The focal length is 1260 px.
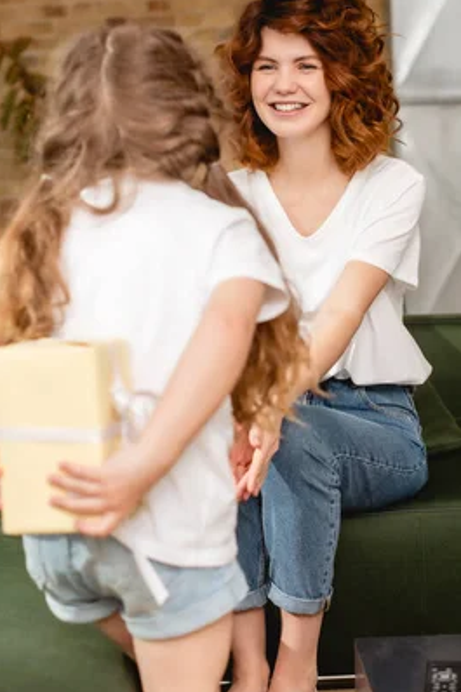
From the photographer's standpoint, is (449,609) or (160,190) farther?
(449,609)

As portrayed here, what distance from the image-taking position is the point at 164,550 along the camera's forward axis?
4.53 feet

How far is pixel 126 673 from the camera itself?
1617mm

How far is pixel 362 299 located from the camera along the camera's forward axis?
2.26 m

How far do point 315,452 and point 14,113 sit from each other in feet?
14.5

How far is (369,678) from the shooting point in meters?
1.82

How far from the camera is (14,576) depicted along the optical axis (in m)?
2.03

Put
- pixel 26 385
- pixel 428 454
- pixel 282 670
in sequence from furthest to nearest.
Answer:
pixel 428 454, pixel 282 670, pixel 26 385

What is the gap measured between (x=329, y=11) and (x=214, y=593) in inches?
50.3

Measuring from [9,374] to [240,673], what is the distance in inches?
43.7

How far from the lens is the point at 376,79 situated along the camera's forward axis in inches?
92.7

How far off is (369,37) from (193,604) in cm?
132

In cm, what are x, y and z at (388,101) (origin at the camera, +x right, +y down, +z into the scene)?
(30, -46, 240)

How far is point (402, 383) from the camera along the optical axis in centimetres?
242

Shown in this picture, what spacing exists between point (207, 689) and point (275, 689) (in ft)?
2.44

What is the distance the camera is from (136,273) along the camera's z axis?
1.37m

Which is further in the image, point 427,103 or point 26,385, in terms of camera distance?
point 427,103

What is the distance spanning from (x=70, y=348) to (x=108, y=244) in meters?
0.16

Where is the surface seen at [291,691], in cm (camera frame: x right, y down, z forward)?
(11, 60, 217)

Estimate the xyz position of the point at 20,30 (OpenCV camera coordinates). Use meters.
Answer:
(-1.03, -1.54, 6.25)

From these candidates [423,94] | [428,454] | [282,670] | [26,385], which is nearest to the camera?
[26,385]

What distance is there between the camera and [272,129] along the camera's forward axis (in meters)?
2.38
